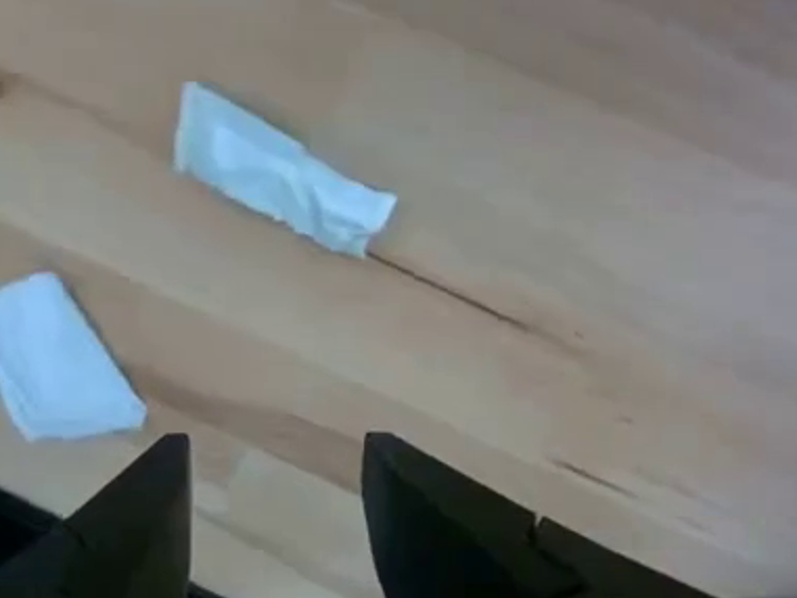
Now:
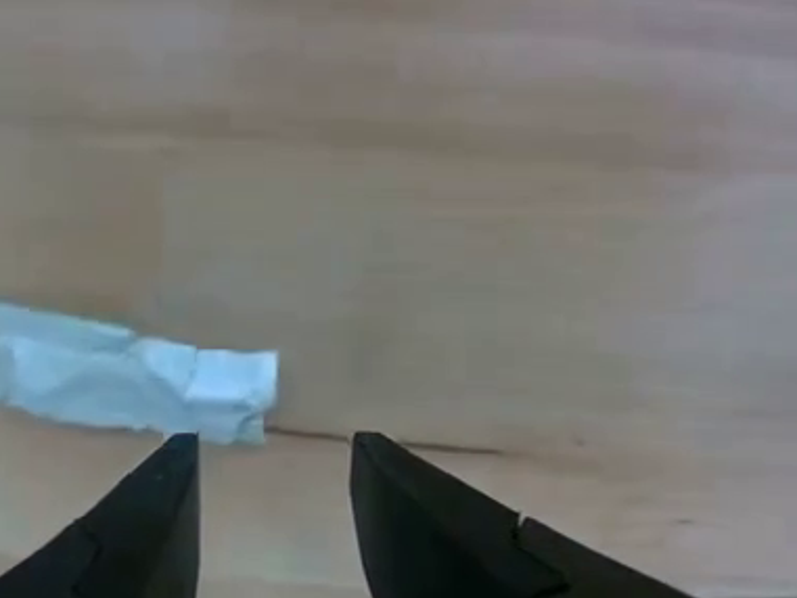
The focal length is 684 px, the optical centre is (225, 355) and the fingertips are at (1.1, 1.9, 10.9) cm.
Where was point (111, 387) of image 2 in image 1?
[274, 183]
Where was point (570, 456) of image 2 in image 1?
[567, 342]
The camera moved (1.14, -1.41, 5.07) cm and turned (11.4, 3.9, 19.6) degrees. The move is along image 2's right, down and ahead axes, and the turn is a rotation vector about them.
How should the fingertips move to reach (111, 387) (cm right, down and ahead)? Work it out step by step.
Same point in image 1: (274, 183)
Lens distortion: small
With the camera's turn undone = (274, 183) rotated by (-11.4, -3.9, -19.6) degrees = (191, 322)
Shift in x = 191 - 111 = 80 px
Pixels from centre = 191 - 225 = -34 px
Depth = (focal length · move right - pixels from centre · move ahead) / shift = (684 · 1.14 - (-34) · 5.07) / 80 = (779.76 - (-172.38)) / 80 = 952.14 / 80 = 11.9 cm
Right of the camera = (x - centre x) · depth / focal length = (111 - 225) · 11.9 / 684 = -2.0 cm
Down from the camera = (y - centre y) · depth / focal length = (387 - 355) · 11.9 / 684 = 0.6 cm
From the fingertips = (right, down, depth) - fingertips = (-2.0, 0.6, 11.9) - (1.1, 1.9, 10.9) = (-3.1, -1.3, 1.0) cm
Between the fingers? maybe
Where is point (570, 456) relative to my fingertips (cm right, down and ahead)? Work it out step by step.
Same point in image 1: (567, 342)
Lens distortion: small
With the camera's turn undone = (567, 342) rotated by (-11.4, -3.9, -19.6) degrees = (511, 371)
Shift in y = 371 - 456 = -85 px
Pixels from centre = 371 - 355 = 16 px
Depth = (focal length · move down - pixels from centre · move ahead) / shift = (684 · (-1.41) - 16 · 5.07) / (-85) = (-964.44 - 81.12) / (-85) = -1045.56 / (-85) = 12.3 cm
Right of the camera = (x - centre x) · depth / focal length = (570 - 225) · 12.3 / 684 = 6.2 cm
Down from the camera = (y - centre y) · depth / focal length = (456 - 355) · 12.3 / 684 = 1.8 cm
From the fingertips = (right, down, depth) - fingertips = (6.2, 1.8, 12.3) - (1.1, 1.9, 10.9) = (5.1, -0.1, 1.4) cm
Between the fingers? no
